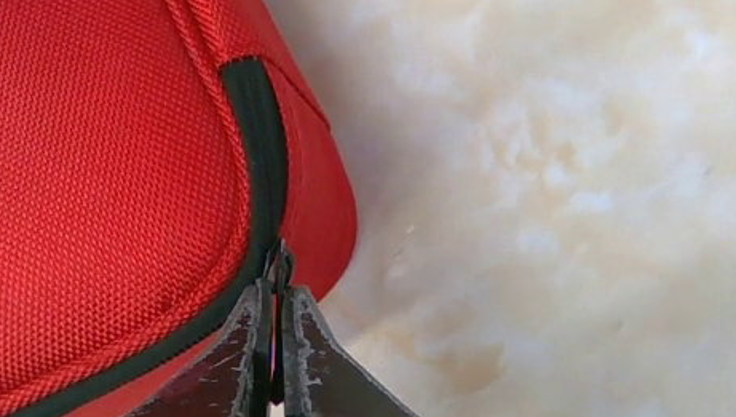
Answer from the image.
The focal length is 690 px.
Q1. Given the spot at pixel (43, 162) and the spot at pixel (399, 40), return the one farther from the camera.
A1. It would be the spot at pixel (399, 40).

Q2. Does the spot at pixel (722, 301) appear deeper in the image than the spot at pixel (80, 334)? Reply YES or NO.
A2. YES.

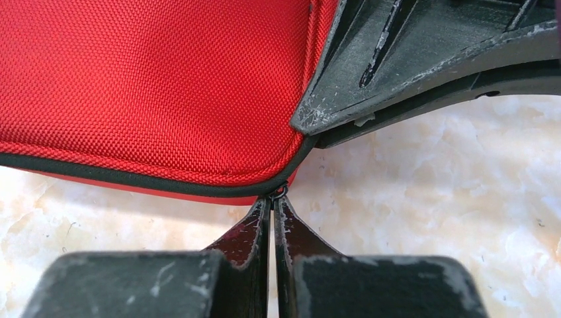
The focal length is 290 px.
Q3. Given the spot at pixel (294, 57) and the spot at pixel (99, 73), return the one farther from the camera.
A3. It would be the spot at pixel (294, 57).

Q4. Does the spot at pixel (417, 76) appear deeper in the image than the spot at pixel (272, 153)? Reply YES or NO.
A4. NO.

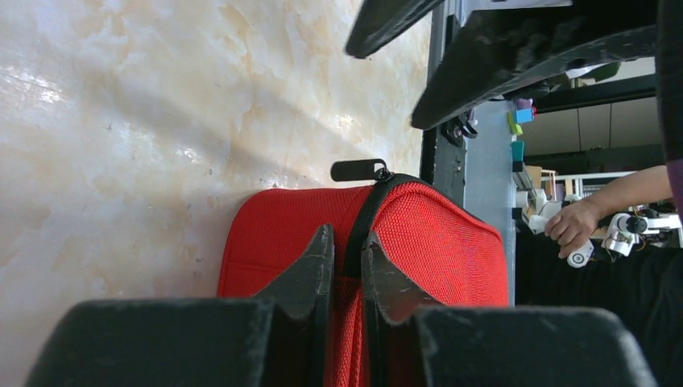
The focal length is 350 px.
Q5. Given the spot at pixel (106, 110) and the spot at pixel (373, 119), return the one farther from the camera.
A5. It would be the spot at pixel (373, 119).

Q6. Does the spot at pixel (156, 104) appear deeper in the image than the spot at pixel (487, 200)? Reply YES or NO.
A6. NO.

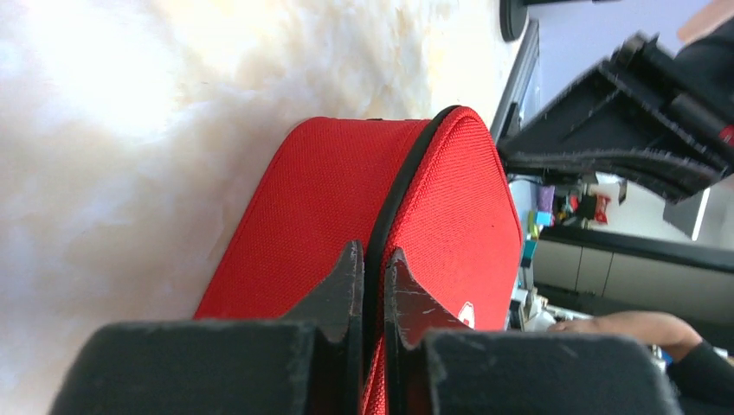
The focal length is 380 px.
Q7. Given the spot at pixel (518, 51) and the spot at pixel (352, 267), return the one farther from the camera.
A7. It would be the spot at pixel (518, 51).

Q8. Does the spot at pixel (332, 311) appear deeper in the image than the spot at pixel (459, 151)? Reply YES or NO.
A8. NO.

